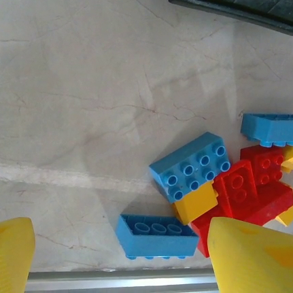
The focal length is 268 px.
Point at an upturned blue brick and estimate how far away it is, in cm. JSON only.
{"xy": [155, 235], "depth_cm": 21.2}
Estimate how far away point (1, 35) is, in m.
0.170
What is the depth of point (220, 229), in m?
0.083
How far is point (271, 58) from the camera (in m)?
0.241
